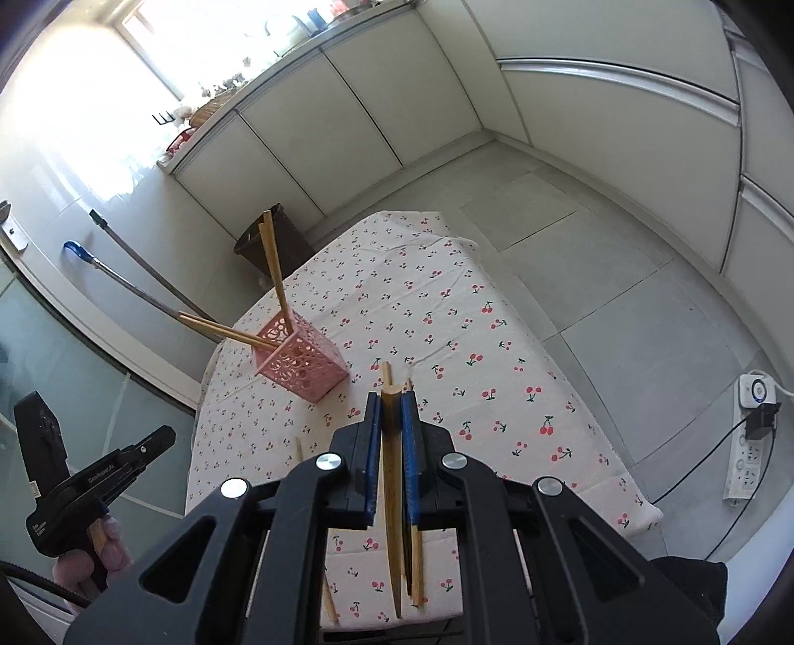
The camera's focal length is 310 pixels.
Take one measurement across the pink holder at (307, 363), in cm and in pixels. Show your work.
True size: about 12.0 cm
Edges: (261, 329), (332, 387)
Size in the image = sqrt((332 - 261)^2 + (387 - 329)^2) = 92 px
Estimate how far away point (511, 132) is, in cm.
86.6
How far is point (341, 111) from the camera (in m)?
0.945
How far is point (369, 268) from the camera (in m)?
0.487
